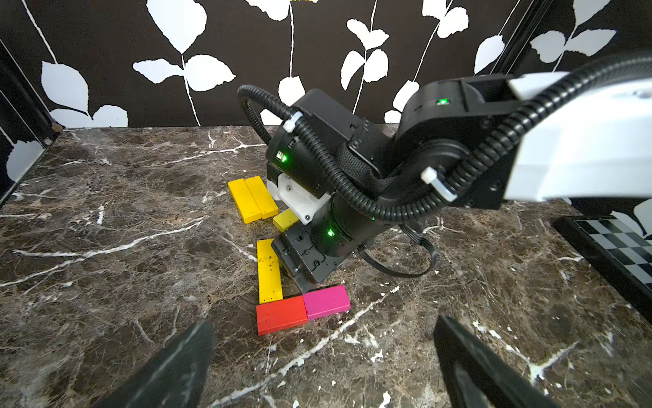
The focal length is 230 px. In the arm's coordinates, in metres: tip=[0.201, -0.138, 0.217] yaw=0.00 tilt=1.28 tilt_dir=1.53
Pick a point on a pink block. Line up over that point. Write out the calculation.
Pink block: at (327, 302)
Spot straight below the gripper: (290, 404)
Offset right in the picture ≈ 0.038 m
Offset up in the picture ≈ 0.095 m
Picture right, in the arm's axes = (cos(yaw), sin(yaw)) = (cos(0.00), sin(0.00)) = (1.000, 0.000)
Picture up, in the arm's axes = (-sin(yaw), cos(yaw)) = (0.000, 1.000)
Move = offset right × picture right + offset up × picture up = 0.038 × (1.000, 0.000) + 0.095 × (0.000, 1.000) = (0.038, 0.095) m
Goal = tip + move = (0.201, -0.138) + (0.038, 0.095) = (0.239, -0.043) m
Distance to move = √(0.038² + 0.095²) = 0.102 m
Already lined up (within 0.02 m)? 0.102 ≥ 0.02, so no
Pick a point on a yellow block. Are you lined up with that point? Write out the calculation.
Yellow block: at (270, 292)
Spot straight below the gripper: (290, 404)
Offset right in the picture ≈ -0.036 m
Offset up in the picture ≈ 0.103 m
Picture right, in the arm's axes = (cos(yaw), sin(yaw)) = (cos(0.00), sin(0.00)) = (1.000, 0.000)
Picture up, in the arm's axes = (-sin(yaw), cos(yaw)) = (0.000, 1.000)
Move = offset right × picture right + offset up × picture up = -0.036 × (1.000, 0.000) + 0.103 × (0.000, 1.000) = (-0.036, 0.103) m
Goal = tip + move = (0.201, -0.138) + (-0.036, 0.103) = (0.165, -0.035) m
Distance to move = √((-0.036)² + 0.103²) = 0.109 m
Lined up (within 0.02 m)? 0.109 ≥ 0.02, so no
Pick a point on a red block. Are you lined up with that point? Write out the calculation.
Red block: at (279, 315)
Spot straight below the gripper: (290, 404)
Offset right in the picture ≈ -0.021 m
Offset up in the picture ≈ 0.077 m
Picture right, in the arm's axes = (cos(yaw), sin(yaw)) = (cos(0.00), sin(0.00)) = (1.000, 0.000)
Picture up, in the arm's axes = (-sin(yaw), cos(yaw)) = (0.000, 1.000)
Move = offset right × picture right + offset up × picture up = -0.021 × (1.000, 0.000) + 0.077 × (0.000, 1.000) = (-0.021, 0.077) m
Goal = tip + move = (0.201, -0.138) + (-0.021, 0.077) = (0.180, -0.061) m
Distance to move = √((-0.021)² + 0.077²) = 0.080 m
Lined up (within 0.02 m)? 0.080 ≥ 0.02, so no
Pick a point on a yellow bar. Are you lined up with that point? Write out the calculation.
Yellow bar: at (250, 211)
Spot straight below the gripper: (290, 404)
Offset right in the picture ≈ -0.090 m
Offset up in the picture ≈ 0.229 m
Picture right, in the arm's axes = (cos(yaw), sin(yaw)) = (cos(0.00), sin(0.00)) = (1.000, 0.000)
Picture up, in the arm's axes = (-sin(yaw), cos(yaw)) = (0.000, 1.000)
Move = offset right × picture right + offset up × picture up = -0.090 × (1.000, 0.000) + 0.229 × (0.000, 1.000) = (-0.090, 0.229) m
Goal = tip + move = (0.201, -0.138) + (-0.090, 0.229) = (0.111, 0.091) m
Distance to move = √((-0.090)² + 0.229²) = 0.246 m
Lined up (within 0.02 m)? 0.246 ≥ 0.02, so no
